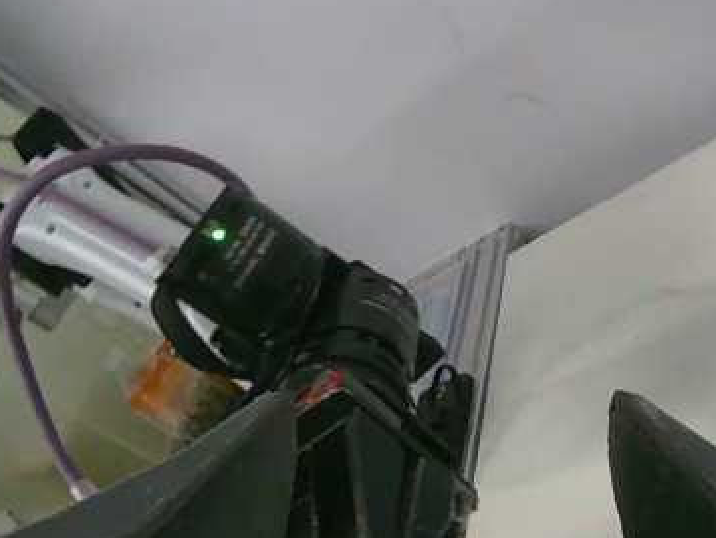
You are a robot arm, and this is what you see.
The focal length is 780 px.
Input: Range to the point at (278, 36)?
Output: Looks like 78.7 cm.
Input: Which is further into the scene, the point at (145, 485) or the point at (250, 155)?
Output: The point at (250, 155) is the farther one.
Input: Please report the distance between the lens and the point at (280, 249).
Output: I'd say 34.6 cm.
